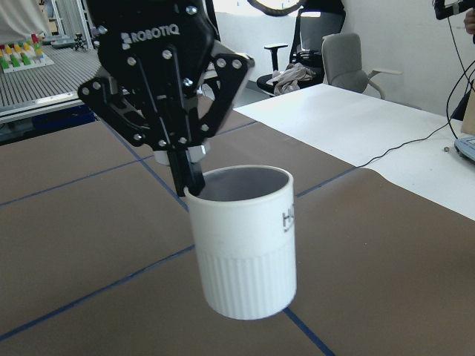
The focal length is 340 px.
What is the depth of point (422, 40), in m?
2.37
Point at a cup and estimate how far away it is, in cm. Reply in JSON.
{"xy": [241, 214], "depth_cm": 23.2}
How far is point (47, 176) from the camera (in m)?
0.90
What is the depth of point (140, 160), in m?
0.94
